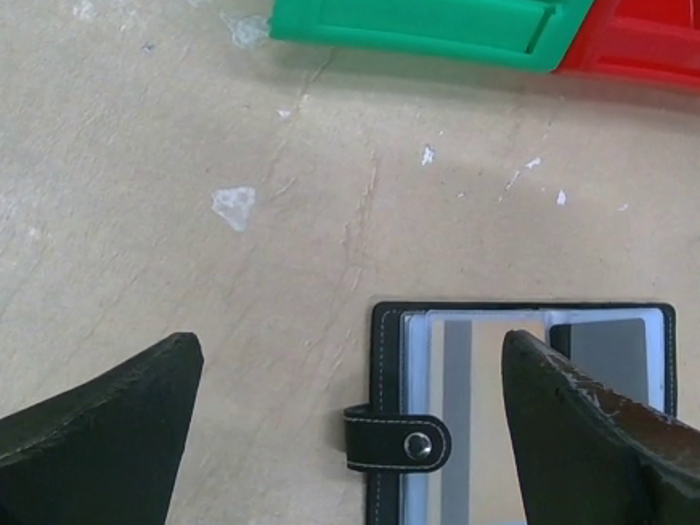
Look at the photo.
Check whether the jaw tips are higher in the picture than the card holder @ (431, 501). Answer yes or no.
yes

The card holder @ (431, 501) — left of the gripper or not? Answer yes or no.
no

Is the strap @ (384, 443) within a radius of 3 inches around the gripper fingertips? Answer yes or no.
no

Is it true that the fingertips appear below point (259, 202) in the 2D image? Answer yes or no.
yes

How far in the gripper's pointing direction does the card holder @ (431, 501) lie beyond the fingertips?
0.4 inches

